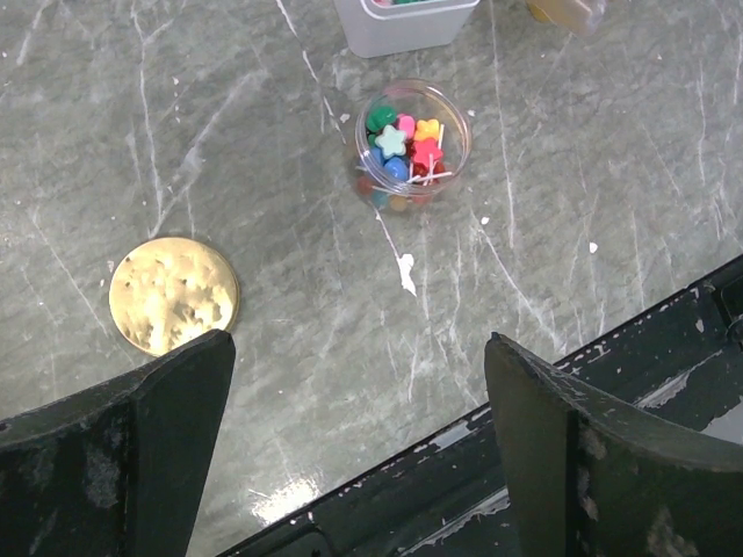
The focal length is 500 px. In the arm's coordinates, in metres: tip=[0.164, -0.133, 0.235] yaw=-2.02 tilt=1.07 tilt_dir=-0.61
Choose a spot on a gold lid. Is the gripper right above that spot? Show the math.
Gold lid: pixel (175, 294)
Where the gripper would land: (283, 353)
Offset right in the image ≈ -0.075 m
Offset up in the image ≈ 0.038 m
Image right, in the arm's axes = (cos(yaw), sin(yaw)) = (cos(-2.02), sin(-2.02)) = (-0.434, -0.901)
Image up, in the arm's axes = (-sin(yaw), cos(yaw)) = (0.901, -0.434)
Move = offset right × image right + offset up × image up = -0.075 × (-0.434, -0.901) + 0.038 × (0.901, -0.434) = (0.067, 0.051) m
New position = tip + move = (0.164, -0.133) + (0.067, 0.051) = (0.231, -0.082) m
Distance to move = √(0.067² + 0.051²) = 0.084 m
Lined up (within 0.02 m)? 0.084 ≥ 0.02, so no
